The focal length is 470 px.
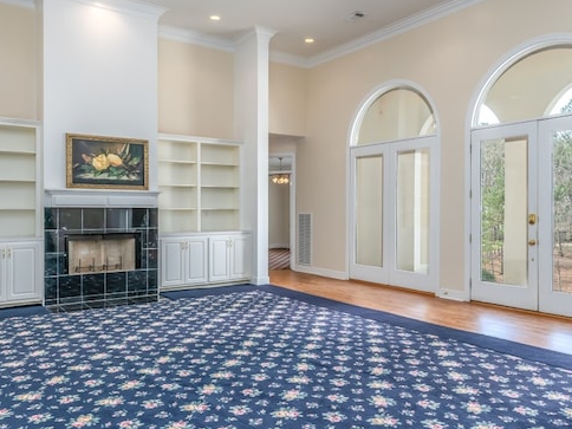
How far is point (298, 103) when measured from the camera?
9.27 m

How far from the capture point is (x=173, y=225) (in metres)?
7.82

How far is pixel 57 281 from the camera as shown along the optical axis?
606 centimetres

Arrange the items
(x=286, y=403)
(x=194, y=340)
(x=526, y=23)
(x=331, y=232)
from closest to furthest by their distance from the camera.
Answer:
(x=286, y=403)
(x=194, y=340)
(x=526, y=23)
(x=331, y=232)

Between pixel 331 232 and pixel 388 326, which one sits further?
pixel 331 232

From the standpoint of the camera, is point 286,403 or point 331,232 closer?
point 286,403

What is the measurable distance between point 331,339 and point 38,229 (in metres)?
4.22

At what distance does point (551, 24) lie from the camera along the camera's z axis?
18.4ft

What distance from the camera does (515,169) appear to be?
6.03m

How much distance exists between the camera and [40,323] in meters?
5.10

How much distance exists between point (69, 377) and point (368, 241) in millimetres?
5695

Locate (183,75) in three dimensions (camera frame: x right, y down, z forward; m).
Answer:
(-1.72, -2.34, 7.89)

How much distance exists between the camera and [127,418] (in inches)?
110

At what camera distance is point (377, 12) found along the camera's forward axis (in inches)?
276

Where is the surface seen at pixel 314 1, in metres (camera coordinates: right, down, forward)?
(0.41, -3.00, 6.64)

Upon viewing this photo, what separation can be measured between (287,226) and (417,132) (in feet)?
28.9

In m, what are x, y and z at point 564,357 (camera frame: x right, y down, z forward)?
(2.37, 1.22, 4.07)

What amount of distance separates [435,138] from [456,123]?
0.41 meters

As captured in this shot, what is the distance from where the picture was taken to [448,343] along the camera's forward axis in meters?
4.47

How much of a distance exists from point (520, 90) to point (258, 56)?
3.98 meters

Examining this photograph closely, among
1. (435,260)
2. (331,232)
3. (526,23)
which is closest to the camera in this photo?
(526,23)

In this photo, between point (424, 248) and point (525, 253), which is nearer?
point (525, 253)

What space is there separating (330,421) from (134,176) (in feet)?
16.3
